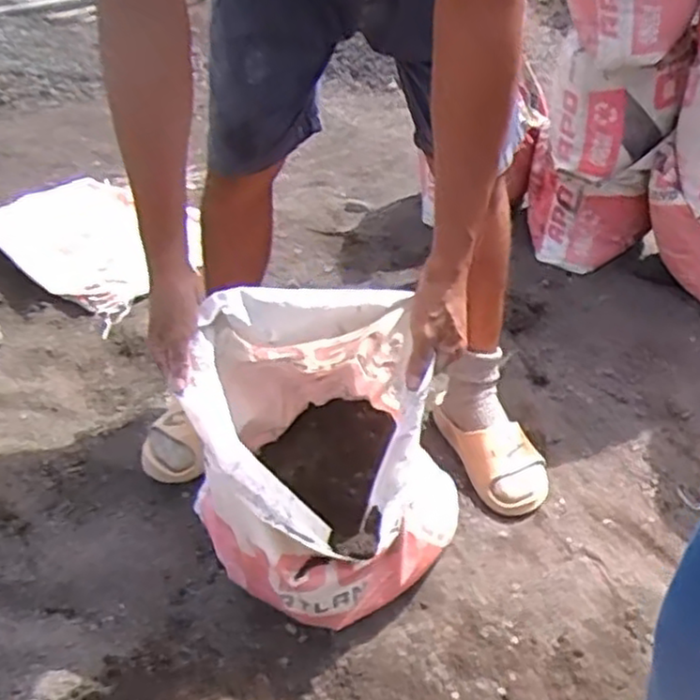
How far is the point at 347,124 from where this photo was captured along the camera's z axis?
269.6 cm

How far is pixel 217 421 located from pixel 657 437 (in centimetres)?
81.9

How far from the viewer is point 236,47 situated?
2.953 feet

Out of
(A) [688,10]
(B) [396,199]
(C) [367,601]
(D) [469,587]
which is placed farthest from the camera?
(B) [396,199]

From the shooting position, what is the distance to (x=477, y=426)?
116.7 centimetres

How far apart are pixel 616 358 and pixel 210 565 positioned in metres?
0.875

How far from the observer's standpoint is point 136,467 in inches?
44.75

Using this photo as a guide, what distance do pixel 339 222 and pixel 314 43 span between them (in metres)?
0.960

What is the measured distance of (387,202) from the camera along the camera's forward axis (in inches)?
78.82

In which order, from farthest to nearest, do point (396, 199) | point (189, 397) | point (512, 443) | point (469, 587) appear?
1. point (396, 199)
2. point (512, 443)
3. point (469, 587)
4. point (189, 397)

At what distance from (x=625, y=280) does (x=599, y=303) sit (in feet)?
0.399

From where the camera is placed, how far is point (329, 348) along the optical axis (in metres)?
0.887

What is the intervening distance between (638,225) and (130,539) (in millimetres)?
1275

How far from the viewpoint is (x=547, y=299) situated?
1584mm

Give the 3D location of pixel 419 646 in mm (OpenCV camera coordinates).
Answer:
(87, 369, 907)

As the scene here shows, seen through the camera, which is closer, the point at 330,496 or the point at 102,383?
the point at 330,496

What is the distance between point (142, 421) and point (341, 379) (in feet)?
1.189

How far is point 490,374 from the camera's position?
1181mm

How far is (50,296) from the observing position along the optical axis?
1.586m

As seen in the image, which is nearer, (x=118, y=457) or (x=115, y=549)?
(x=115, y=549)

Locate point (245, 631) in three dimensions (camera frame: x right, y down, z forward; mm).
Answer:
(-132, 356, 920)

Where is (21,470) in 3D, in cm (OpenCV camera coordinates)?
(-49.8, 18.3, 110.0)

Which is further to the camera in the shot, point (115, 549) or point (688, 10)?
point (688, 10)
